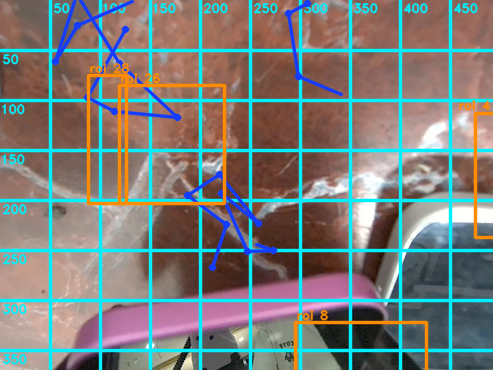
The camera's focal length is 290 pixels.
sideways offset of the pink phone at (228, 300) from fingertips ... left by 0.2 cm
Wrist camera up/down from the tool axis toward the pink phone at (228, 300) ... up
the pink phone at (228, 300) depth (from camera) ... 6.4 cm
